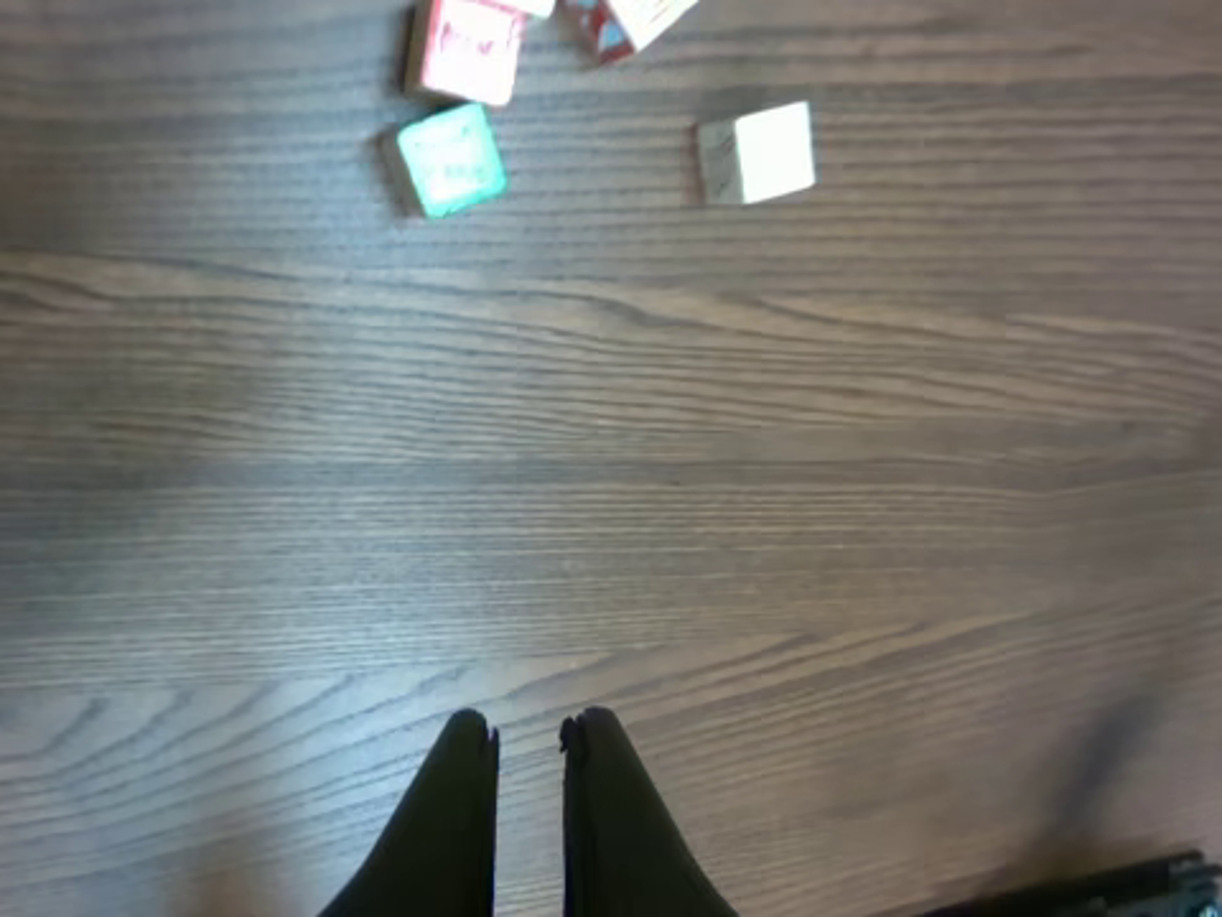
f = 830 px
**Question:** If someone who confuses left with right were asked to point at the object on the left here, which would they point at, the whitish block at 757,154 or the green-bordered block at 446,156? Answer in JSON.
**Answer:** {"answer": "the whitish block"}

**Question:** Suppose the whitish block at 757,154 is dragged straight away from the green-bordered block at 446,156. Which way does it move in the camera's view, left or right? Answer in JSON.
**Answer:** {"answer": "right"}

